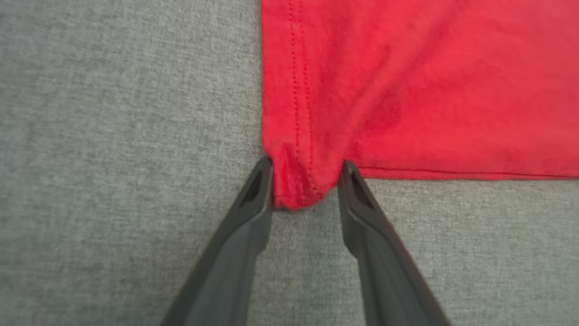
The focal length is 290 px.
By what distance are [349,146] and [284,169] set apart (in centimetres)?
2.8

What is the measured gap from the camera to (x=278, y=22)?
0.119 metres

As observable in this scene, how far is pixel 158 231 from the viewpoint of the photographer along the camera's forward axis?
0.285 feet

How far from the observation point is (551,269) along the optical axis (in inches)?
5.13

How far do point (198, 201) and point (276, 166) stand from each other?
0.091 ft

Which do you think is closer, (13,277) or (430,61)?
(13,277)

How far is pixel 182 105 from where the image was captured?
3.85 inches

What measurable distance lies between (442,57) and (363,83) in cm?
5.5

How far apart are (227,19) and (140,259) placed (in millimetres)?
92

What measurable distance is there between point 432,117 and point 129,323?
139mm

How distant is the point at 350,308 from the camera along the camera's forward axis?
9.9cm

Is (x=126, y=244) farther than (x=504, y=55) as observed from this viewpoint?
No

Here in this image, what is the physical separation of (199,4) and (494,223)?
0.513 feet

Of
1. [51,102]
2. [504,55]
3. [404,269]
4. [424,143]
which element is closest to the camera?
[404,269]

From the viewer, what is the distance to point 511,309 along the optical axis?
12.0 centimetres

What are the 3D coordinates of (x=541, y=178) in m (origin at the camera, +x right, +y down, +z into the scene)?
(0.131, 0.008, 0.143)

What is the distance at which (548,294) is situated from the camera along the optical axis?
0.419ft

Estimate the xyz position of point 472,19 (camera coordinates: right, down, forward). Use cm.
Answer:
(10.7, -8.4, 16.0)

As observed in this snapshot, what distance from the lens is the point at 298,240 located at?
0.323 feet

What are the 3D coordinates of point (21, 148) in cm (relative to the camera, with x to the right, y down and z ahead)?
(-7.8, -0.4, 8.1)

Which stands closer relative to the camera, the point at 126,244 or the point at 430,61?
the point at 126,244

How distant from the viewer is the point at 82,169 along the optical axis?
0.085 metres

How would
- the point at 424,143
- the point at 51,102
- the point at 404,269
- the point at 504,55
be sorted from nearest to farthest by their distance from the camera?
the point at 404,269 < the point at 51,102 < the point at 424,143 < the point at 504,55
